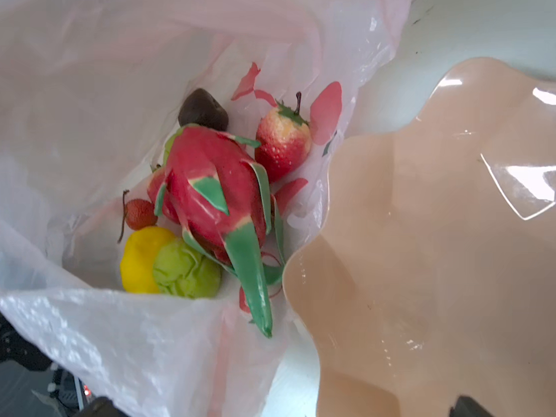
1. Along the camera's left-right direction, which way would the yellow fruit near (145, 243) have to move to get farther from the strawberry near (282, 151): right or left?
left
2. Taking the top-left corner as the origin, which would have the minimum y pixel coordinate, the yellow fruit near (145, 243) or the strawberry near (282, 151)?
the strawberry
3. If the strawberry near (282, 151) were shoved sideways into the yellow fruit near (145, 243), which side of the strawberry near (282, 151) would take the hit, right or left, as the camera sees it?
left
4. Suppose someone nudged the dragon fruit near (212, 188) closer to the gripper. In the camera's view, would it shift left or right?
right
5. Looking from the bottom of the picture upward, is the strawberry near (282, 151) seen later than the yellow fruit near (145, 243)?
yes
